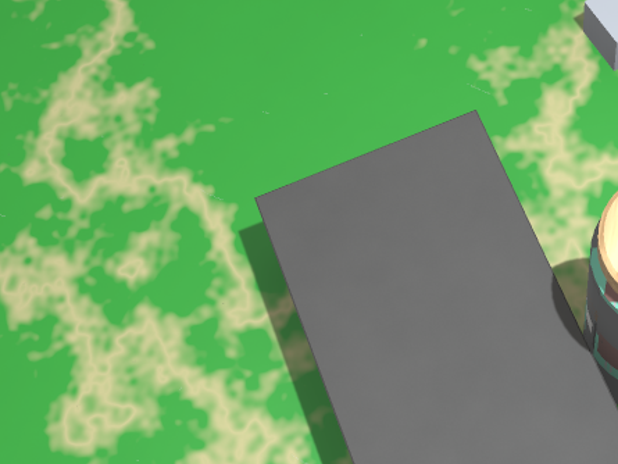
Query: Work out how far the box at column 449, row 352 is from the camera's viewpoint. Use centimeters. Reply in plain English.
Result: The box at column 449, row 352 lies at roughly 55.4 centimeters from the camera.
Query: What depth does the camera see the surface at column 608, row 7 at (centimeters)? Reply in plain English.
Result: The estimated depth of the surface at column 608, row 7 from the camera is 65.0 centimeters.
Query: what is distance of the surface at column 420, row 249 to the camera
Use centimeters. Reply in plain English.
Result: The surface at column 420, row 249 has a depth from the camera of 57.5 centimeters.
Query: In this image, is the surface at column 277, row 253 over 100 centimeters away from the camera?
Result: no
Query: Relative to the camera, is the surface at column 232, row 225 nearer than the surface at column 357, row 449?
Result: no
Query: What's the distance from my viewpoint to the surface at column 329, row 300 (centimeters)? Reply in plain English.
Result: The image puts the surface at column 329, row 300 at a depth of 57.3 centimeters.
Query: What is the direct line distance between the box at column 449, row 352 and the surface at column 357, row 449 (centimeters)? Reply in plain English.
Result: A straight line from the box at column 449, row 352 to the surface at column 357, row 449 would be 5.9 centimeters long.
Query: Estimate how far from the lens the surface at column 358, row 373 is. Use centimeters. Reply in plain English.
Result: In this image, the depth of the surface at column 358, row 373 is roughly 55.8 centimeters.
